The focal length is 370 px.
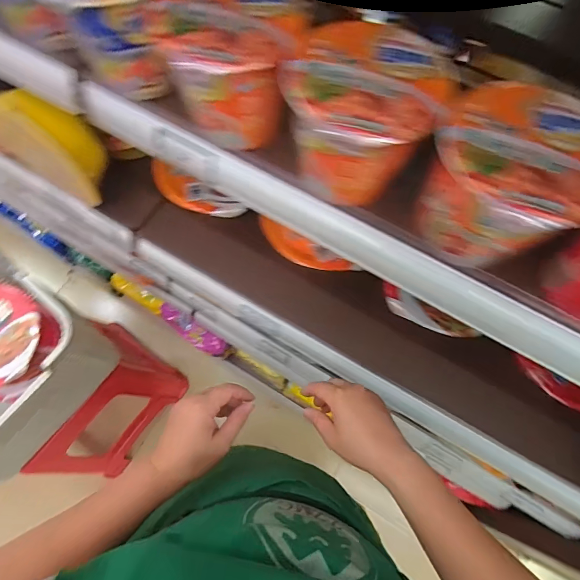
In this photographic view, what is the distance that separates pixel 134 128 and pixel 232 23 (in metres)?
0.166

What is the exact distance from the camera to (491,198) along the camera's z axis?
0.220 m

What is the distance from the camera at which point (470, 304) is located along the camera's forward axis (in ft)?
1.096

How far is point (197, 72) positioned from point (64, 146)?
323 mm

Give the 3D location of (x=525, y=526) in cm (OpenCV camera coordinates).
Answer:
(59.3, 59.7, 93.4)

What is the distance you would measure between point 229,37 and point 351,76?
0.089 m

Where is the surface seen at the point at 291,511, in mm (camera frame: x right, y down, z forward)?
(1, 184, 309)

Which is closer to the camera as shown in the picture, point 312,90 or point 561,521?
point 312,90

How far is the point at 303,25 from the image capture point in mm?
267

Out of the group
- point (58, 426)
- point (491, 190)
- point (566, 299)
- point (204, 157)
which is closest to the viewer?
point (491, 190)

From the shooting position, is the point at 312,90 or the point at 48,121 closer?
the point at 312,90

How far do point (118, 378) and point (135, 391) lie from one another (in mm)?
87

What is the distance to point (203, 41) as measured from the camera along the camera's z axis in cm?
25.4

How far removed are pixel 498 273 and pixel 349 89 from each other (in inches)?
8.34

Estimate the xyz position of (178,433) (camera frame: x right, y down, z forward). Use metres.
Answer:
(-0.113, 0.145, 0.377)

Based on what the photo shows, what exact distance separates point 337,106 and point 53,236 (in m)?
1.243

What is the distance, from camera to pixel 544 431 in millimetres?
564

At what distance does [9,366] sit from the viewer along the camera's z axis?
641 mm

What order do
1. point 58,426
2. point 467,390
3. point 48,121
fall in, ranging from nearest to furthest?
point 48,121 → point 467,390 → point 58,426

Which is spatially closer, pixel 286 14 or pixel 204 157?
pixel 286 14

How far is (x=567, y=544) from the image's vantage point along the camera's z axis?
823mm

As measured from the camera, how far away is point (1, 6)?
0.345 metres

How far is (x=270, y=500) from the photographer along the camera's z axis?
0.326 meters
